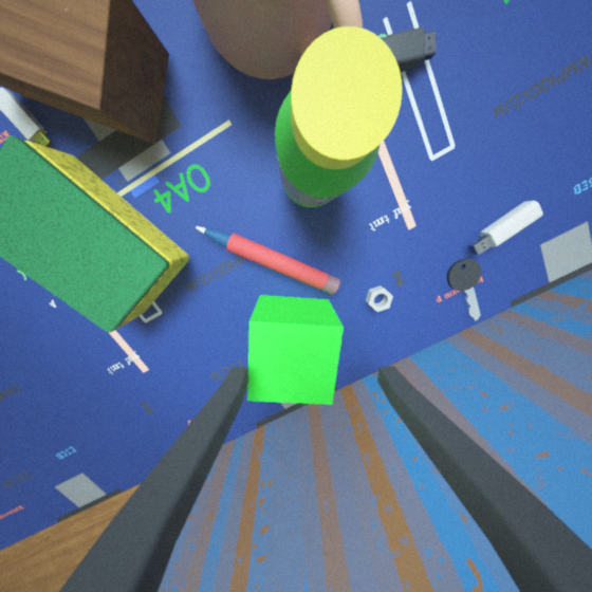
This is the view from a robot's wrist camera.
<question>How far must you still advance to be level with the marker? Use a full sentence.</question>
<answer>Along where the gripper points, the separation between its tips and the marker is 5.3cm.</answer>
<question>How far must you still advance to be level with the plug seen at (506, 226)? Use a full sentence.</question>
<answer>Along where the gripper points, the separation between its tips and the plug seen at (506, 226) is 5.7cm.</answer>
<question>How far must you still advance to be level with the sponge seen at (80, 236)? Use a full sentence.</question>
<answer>Along where the gripper points, the separation between its tips and the sponge seen at (80, 236) is 2.6cm.</answer>
